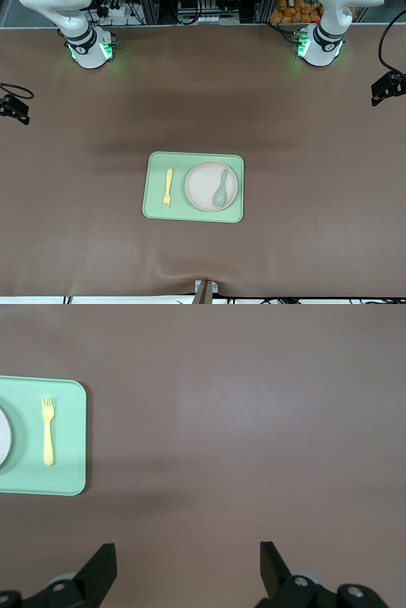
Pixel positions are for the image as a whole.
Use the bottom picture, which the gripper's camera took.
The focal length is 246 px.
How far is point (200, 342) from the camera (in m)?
0.549
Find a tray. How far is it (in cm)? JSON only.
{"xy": [70, 430], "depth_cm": 56.3}
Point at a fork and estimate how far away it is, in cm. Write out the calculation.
Location: (48, 430)
Edges: (48, 396), (48, 465)
Span in the image = 465 − 396 = 69 px
Real span ≈ 15.9 cm
Distance = focal length × real span / span in the image = 246 × 15.9 / 69 = 56.7 cm
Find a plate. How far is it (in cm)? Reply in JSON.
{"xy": [3, 437], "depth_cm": 55.9}
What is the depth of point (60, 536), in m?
0.593
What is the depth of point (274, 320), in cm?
54.5
